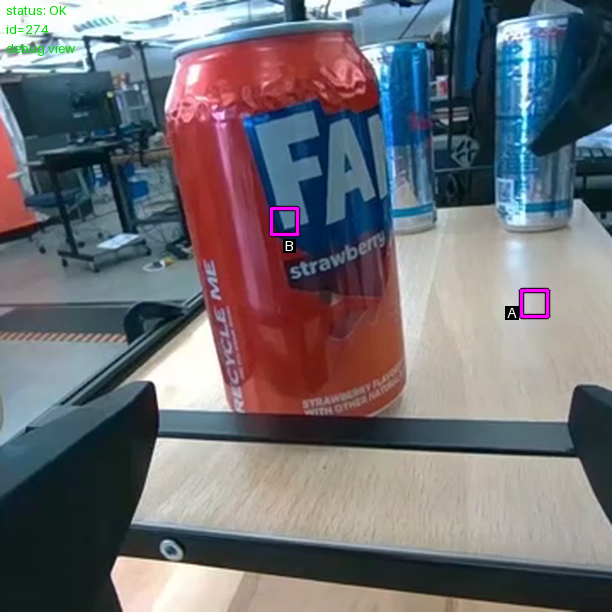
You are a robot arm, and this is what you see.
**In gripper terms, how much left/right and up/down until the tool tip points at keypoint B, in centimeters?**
left: 1.9 cm, up: 2.6 cm

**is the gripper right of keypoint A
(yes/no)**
no

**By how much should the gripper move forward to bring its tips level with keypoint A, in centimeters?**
15.8 cm

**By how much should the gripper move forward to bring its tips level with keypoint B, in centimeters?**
5.5 cm

